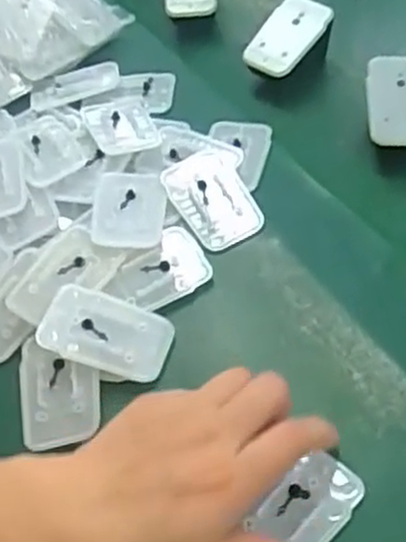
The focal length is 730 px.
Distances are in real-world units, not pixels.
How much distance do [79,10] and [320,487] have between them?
398 millimetres

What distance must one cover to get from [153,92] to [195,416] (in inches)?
11.31

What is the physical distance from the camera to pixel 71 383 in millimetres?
384

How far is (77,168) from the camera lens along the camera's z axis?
482mm

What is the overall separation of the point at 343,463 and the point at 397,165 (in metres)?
0.21

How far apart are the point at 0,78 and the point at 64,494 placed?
35.0cm

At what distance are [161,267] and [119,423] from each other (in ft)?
0.43

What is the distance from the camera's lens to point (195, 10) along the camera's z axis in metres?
0.58

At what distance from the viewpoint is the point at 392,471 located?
350 mm

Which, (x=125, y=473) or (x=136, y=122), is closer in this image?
(x=125, y=473)

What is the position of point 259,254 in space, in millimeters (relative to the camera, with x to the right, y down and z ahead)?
(34, -10, 440)

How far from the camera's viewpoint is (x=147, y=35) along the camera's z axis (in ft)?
1.88

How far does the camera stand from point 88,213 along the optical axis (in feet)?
1.50

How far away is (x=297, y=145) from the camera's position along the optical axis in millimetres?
500

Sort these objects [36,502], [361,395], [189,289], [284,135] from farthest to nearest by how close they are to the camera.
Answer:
[284,135] > [189,289] > [361,395] > [36,502]

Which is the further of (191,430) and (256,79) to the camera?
(256,79)

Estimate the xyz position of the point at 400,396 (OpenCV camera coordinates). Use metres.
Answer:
(0.102, 0.065, 0.372)

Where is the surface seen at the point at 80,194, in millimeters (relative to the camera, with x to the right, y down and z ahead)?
(-78, -49, 471)

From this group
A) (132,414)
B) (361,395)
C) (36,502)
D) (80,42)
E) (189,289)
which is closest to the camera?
(36,502)

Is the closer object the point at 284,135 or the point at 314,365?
the point at 314,365

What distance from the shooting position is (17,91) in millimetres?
546

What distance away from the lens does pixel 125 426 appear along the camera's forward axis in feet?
1.05

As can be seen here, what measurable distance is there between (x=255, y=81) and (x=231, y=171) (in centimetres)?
10.1
